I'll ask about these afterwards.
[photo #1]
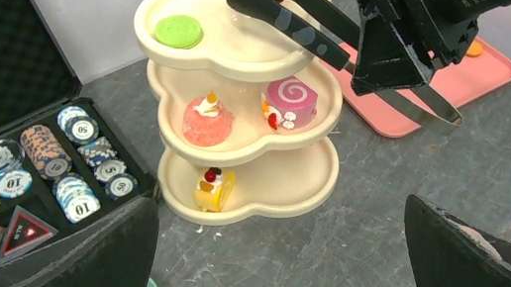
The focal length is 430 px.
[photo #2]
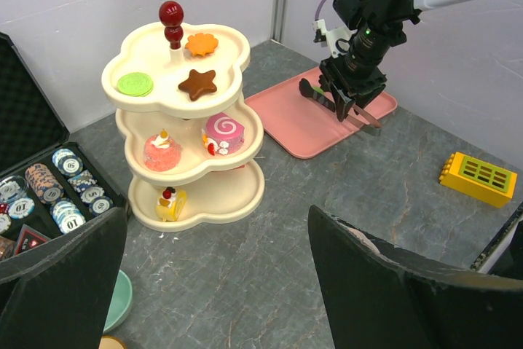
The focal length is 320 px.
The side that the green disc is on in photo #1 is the left.
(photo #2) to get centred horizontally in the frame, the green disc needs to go right.
